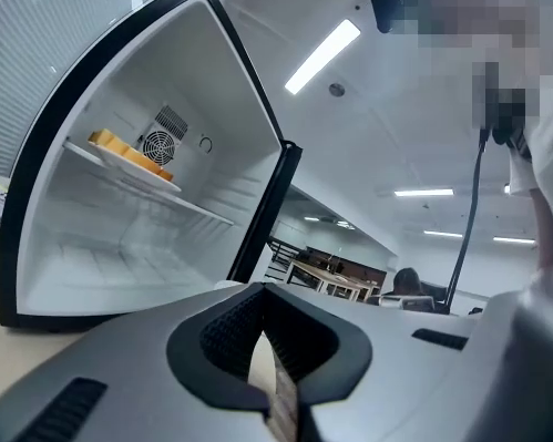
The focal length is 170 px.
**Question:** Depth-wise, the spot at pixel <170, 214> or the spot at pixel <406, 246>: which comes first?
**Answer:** the spot at pixel <170, 214>

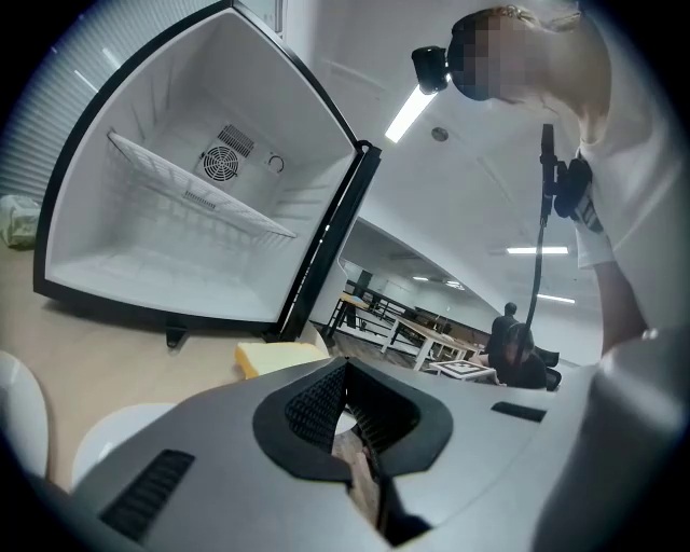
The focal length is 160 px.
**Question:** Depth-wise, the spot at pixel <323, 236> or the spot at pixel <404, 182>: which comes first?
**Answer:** the spot at pixel <323, 236>

